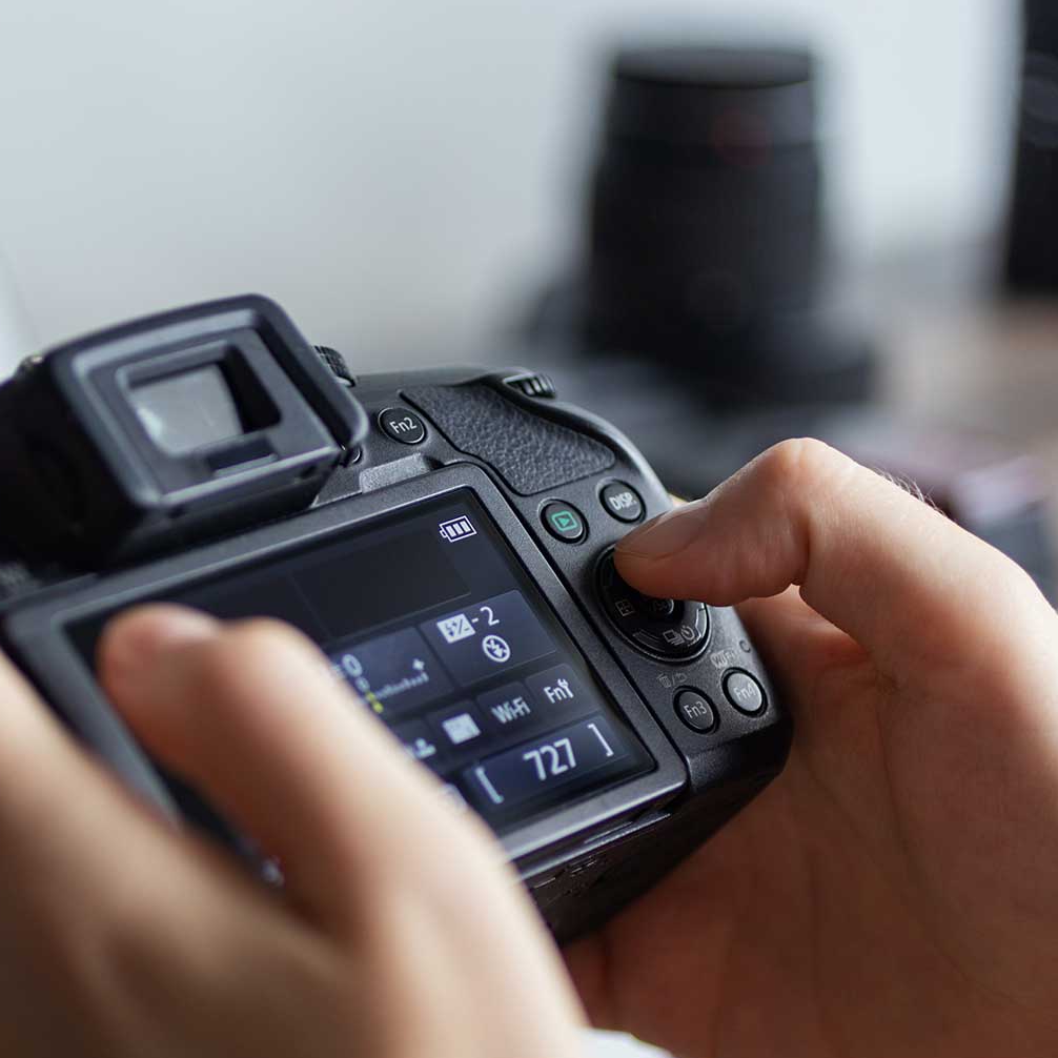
> Depth reading at the camera lcd screen near (444, 653)?
A) 704 mm
B) 433 mm
B)
> distance from the camera lcd screen near (444, 653) to the dslr camera near (368, 573)?
A) 46 mm
B) 27 mm
C) 80 mm
D) 16 mm
D)
